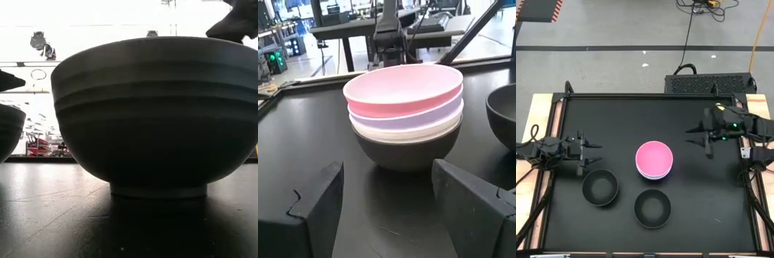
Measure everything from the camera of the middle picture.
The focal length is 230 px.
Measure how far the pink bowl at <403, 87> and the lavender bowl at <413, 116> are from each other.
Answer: 12.3 cm
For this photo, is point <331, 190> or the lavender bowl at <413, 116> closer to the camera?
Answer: point <331, 190>
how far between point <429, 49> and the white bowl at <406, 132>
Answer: 86.5 cm
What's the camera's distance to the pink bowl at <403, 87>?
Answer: 35.3 cm
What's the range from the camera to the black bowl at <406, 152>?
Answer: 25.7 cm
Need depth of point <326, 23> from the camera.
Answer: 125.0 cm
